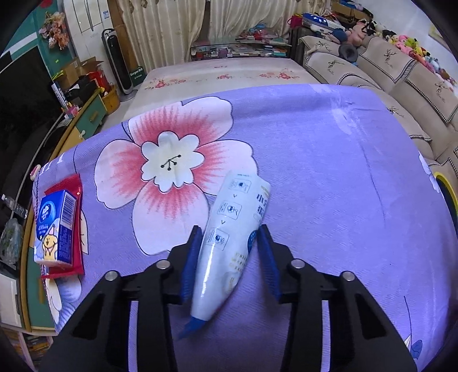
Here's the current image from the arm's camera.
I'm about to grab the white plastic pouch. How wide is it?
A) 0.015 metres
B) 0.030 metres
C) 0.060 metres
Answer: B
